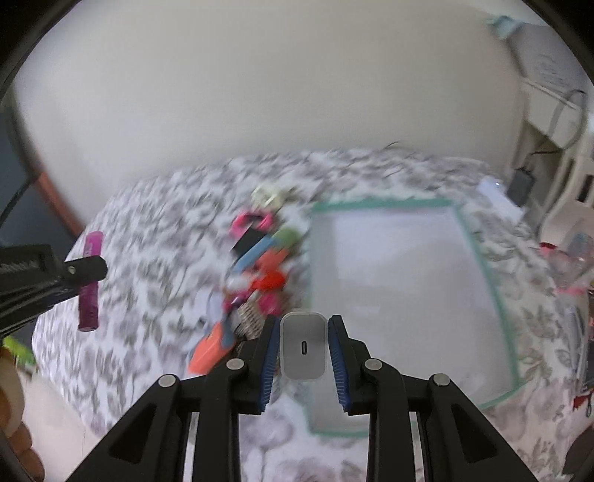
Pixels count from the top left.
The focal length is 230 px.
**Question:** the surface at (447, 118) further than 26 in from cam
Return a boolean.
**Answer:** false

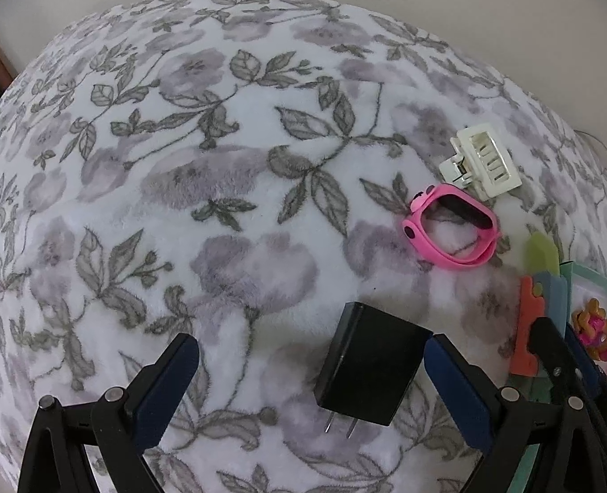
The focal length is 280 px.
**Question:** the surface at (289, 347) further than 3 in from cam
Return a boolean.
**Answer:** true

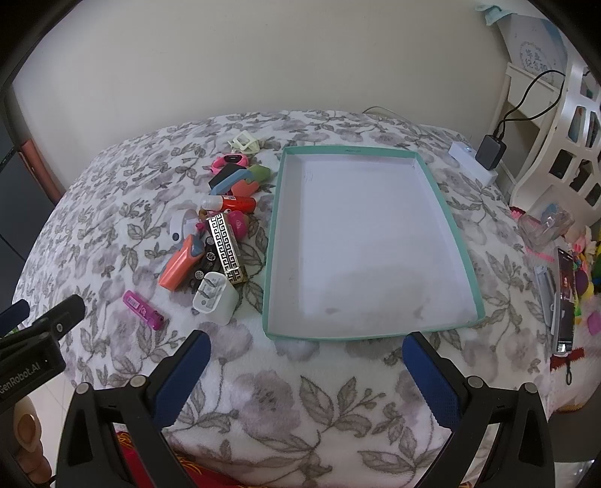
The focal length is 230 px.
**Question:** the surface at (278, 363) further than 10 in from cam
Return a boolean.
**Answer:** false

